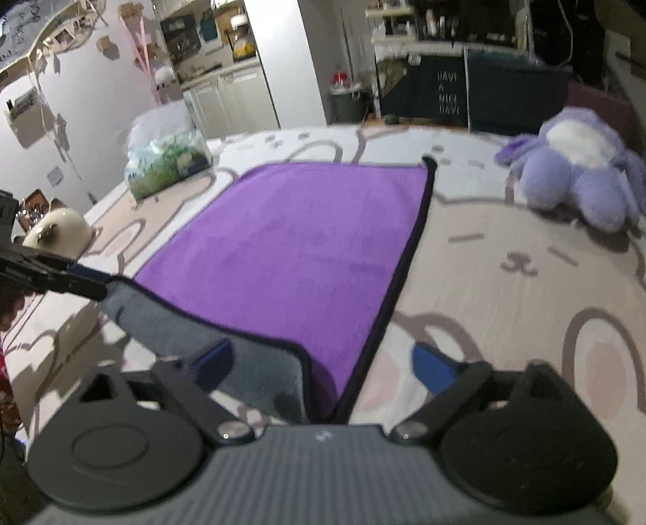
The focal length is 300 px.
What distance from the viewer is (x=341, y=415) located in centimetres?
16.2

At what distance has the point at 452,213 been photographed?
0.279 metres

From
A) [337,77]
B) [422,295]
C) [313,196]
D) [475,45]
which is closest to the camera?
[422,295]

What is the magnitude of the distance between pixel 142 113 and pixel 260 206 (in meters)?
0.986

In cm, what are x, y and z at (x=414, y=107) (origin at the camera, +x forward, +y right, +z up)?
(170.7, 60.7, 110.2)

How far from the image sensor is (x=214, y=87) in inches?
82.79

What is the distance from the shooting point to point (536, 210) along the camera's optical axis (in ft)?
0.842

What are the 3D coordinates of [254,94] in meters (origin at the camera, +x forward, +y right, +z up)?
(2.040, -0.546, 1.425)

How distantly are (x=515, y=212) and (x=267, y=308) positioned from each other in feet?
0.858

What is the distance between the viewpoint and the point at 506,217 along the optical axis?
259 millimetres

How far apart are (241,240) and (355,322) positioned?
0.161 m

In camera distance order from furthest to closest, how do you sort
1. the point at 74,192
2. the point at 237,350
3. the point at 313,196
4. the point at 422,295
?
the point at 74,192, the point at 313,196, the point at 422,295, the point at 237,350

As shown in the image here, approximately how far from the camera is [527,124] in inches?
29.85

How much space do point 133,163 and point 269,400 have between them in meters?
0.529

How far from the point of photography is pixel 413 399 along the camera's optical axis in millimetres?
164

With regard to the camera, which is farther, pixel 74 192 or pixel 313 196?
pixel 74 192

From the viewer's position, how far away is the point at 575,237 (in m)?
0.218

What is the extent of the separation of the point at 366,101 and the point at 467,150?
1876 millimetres

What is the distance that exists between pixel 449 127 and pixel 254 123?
1555 mm

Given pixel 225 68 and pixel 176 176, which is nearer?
pixel 176 176

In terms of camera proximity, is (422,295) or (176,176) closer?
(422,295)

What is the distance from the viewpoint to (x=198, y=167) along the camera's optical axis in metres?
0.507

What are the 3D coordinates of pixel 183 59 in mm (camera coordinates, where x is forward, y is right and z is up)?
(2400, -1528, 2341)
